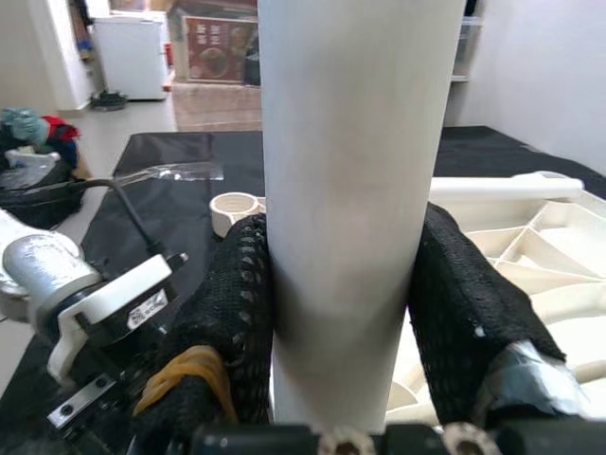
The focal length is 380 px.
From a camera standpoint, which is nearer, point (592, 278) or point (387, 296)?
point (387, 296)

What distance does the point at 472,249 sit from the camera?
7.0 centimetres

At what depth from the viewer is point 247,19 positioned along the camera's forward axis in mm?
1035

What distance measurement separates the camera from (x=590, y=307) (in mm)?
321

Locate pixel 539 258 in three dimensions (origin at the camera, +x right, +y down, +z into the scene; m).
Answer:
(0.240, 0.035, 0.383)

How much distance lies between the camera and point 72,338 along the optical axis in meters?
0.216

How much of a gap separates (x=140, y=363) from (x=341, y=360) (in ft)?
0.706

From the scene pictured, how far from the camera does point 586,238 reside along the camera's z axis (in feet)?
1.446

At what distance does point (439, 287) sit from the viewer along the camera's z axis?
2.62 inches

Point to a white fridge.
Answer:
(128, 52)

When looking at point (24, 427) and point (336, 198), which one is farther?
point (24, 427)

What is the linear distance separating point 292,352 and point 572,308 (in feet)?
1.096

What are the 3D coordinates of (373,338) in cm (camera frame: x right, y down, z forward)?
(1.5, 2.4, 7.9)

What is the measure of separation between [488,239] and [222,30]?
911 millimetres

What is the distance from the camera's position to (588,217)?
0.444 metres

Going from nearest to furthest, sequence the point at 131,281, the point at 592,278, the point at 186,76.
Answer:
the point at 131,281 → the point at 592,278 → the point at 186,76

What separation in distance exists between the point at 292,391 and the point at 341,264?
0.040 meters

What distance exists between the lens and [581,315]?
317 millimetres
